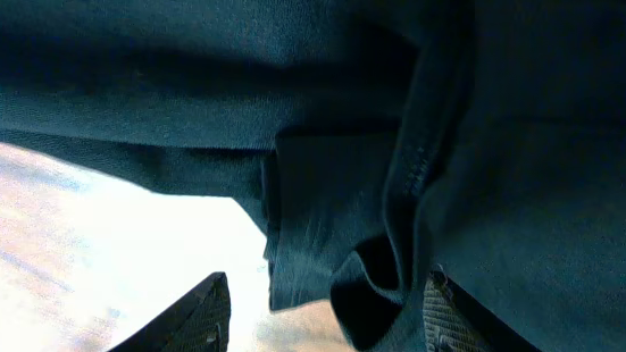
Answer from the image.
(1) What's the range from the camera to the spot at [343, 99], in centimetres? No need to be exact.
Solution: 11 cm
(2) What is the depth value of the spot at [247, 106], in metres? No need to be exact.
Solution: 0.11 m
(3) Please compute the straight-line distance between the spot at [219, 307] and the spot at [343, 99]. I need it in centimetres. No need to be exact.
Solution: 7 cm
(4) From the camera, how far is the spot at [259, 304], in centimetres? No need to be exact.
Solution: 18 cm
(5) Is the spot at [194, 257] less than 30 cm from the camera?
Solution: yep
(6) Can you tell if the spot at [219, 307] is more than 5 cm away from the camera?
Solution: yep
